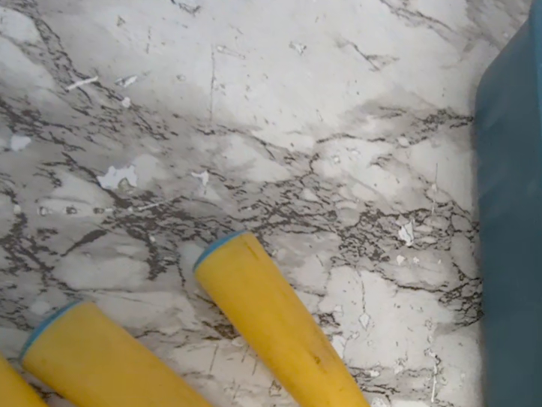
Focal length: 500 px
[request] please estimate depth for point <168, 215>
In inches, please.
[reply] Its depth is about 8.4 in.
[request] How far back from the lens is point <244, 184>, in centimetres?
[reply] It's 22.5 cm away.
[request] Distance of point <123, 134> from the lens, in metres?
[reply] The camera is 0.220 m from point <123, 134>.
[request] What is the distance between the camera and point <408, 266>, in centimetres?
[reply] It's 23.3 cm away.
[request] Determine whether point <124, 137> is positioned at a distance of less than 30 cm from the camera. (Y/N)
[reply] Y
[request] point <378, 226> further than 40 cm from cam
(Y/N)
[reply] N
